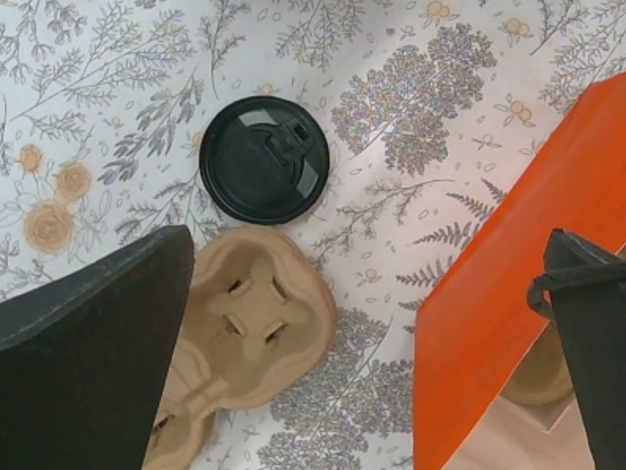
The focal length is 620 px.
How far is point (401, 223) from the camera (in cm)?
46.0
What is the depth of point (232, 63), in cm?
47.0
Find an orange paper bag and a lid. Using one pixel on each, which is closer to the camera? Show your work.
Orange paper bag: pixel (489, 455), depth ≈ 26.7 cm
Lid: pixel (265, 153), depth ≈ 45.1 cm
Comparison: 26.7 < 45.1
Closer: orange paper bag
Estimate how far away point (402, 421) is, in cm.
45.7
